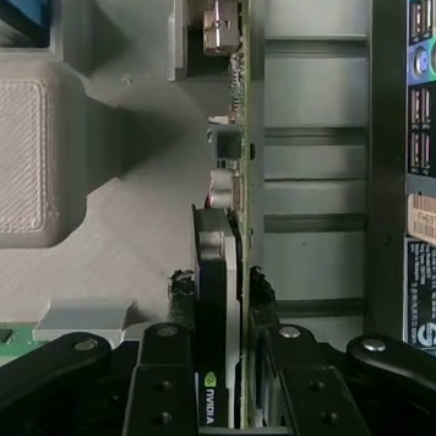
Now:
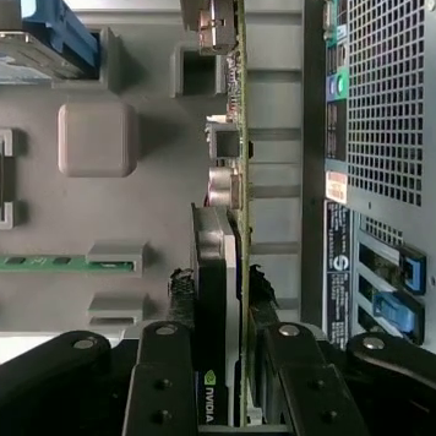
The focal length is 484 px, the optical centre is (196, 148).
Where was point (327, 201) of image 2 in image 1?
[409, 240]
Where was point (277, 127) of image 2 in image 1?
[327, 126]
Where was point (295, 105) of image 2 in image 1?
[358, 92]
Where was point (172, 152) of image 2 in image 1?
[169, 164]
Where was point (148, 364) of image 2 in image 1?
on the gripper
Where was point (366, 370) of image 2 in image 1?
on the gripper
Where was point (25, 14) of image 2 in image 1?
out of view
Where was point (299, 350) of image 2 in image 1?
on the gripper
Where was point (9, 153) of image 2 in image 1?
out of view
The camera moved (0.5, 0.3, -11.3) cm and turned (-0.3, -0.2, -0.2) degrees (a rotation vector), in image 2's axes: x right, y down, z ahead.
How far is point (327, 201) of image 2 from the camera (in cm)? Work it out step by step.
Match in image 1: (409, 240)
Lens distortion: small
Corrected for the turn = (409, 240) rotated by (0.3, 0.2, 0.2) degrees = (410, 238)
Shift in x = 410 − 327 = 83 px
Pixels from centre = 410 − 196 = 214 px
Depth = (focal length × move right − pixels from centre × move ahead) / shift = (484 × 0.5 − 214 × (-11.3)) / 83 = (242 − (-2418.2)) / 83 = 2660.2 / 83 = 32.1 cm
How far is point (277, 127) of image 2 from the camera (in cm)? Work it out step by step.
Match in image 1: (327, 126)
Lens distortion: small
Corrected for the turn = (327, 126) rotated by (0.3, 0.2, 0.2) degrees = (329, 124)
Shift in x = 329 − 277 = 52 px
Pixels from centre = 329 − 196 = 133 px
Depth = (focal length × move right − pixels from centre × move ahead) / shift = (484 × 0.5 − 133 × (-11.3)) / 52 = (242 − (-1502.9)) / 52 = 1744.9 / 52 = 33.6 cm
